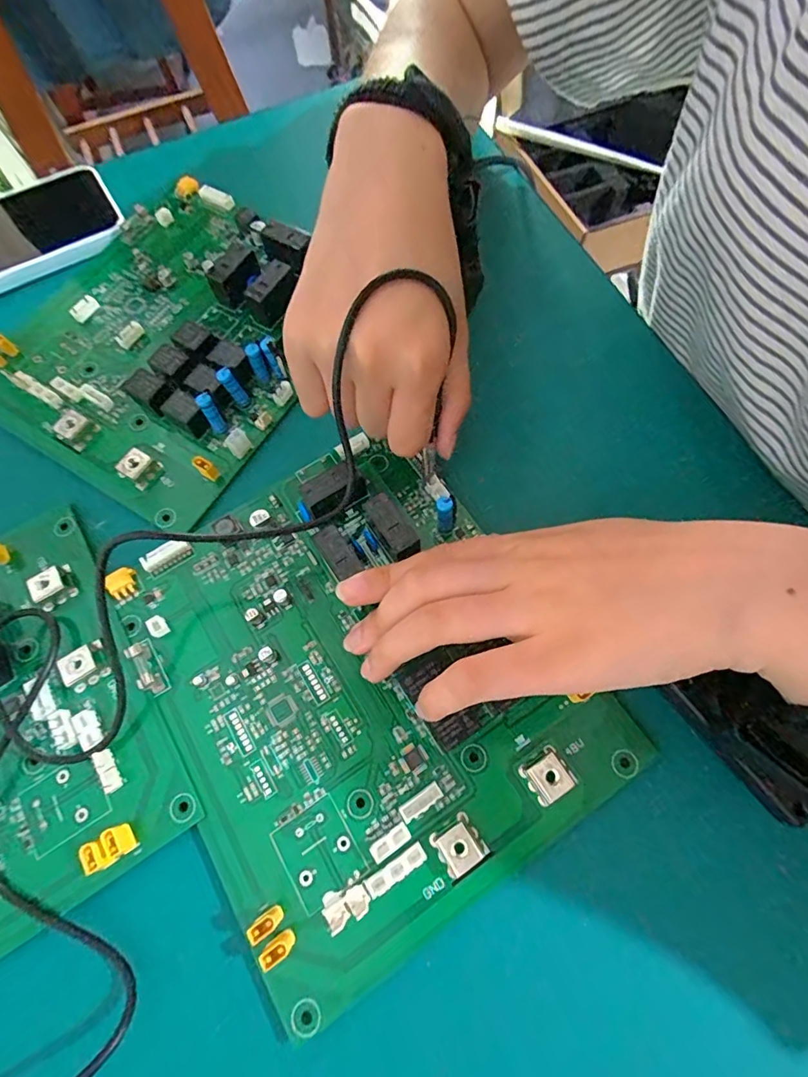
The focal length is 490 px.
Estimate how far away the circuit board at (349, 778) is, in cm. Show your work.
Edges: (145, 554), (443, 925)
Real span ≈ 20.5 cm
Span in pixels = √((443 - 145)² + (925 - 554)²) = 476 px
Distance from the camera = focal length × real span / span in pixels = 490 × 20.5 / 476 = 21.1 cm
